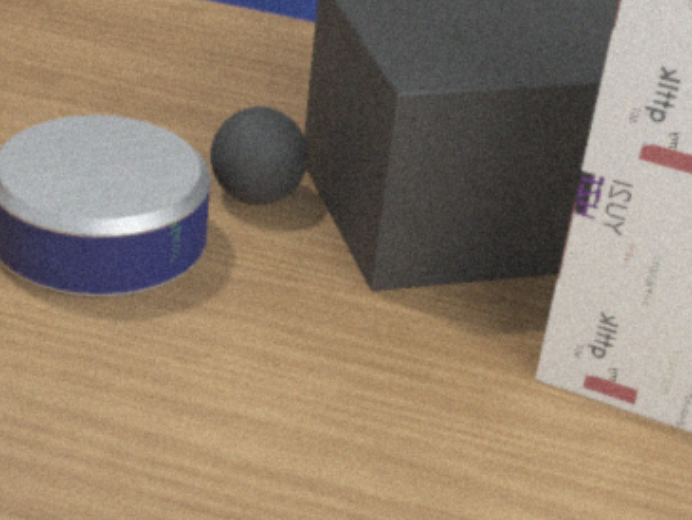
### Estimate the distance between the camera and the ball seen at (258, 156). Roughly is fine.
~62 centimetres

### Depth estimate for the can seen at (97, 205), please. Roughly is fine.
~57 centimetres

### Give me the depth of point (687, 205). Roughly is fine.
~51 centimetres

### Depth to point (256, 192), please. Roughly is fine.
~63 centimetres

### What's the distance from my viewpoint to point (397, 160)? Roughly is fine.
~57 centimetres

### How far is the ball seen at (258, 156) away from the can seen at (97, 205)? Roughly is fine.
~8 centimetres

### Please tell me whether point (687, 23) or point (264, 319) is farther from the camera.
point (264, 319)

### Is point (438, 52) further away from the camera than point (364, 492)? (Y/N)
Y

